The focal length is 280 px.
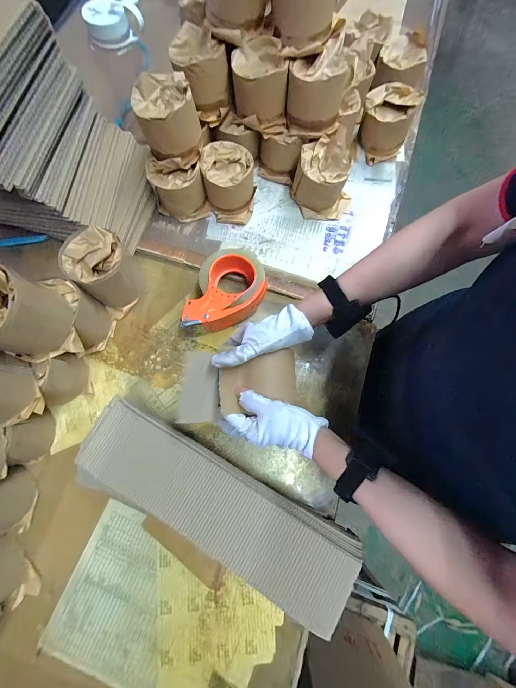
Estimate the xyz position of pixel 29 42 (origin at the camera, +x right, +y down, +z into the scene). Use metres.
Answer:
(-0.288, -0.379, 0.351)

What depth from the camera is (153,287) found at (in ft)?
1.733

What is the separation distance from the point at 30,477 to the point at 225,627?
0.380 meters

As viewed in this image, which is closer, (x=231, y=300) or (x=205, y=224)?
(x=231, y=300)

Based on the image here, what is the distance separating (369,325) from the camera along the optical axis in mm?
510

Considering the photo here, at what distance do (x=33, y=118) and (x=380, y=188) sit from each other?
2.025ft

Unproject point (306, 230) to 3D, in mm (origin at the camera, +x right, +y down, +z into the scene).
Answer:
(97, -228, 561)

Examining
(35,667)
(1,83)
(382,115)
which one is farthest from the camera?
(382,115)

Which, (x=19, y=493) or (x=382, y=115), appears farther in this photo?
(x=382, y=115)

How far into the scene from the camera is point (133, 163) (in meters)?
0.558

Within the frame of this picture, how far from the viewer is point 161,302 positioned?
524 millimetres

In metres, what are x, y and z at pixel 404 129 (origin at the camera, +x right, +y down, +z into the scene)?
(0.295, -0.432, 0.560)

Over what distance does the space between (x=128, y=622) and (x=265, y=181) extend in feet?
2.624

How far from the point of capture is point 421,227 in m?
0.323

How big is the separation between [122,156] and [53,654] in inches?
32.14

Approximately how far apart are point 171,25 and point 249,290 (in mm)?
914

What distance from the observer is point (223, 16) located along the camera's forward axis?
0.451 metres

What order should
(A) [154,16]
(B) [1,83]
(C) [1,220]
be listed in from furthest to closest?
(A) [154,16] → (C) [1,220] → (B) [1,83]

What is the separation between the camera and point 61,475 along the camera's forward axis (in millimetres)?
459

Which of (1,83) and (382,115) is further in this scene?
(382,115)

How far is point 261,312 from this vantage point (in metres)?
0.516

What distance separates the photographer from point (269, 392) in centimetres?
40.2

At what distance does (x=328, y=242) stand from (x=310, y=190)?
0.102 m
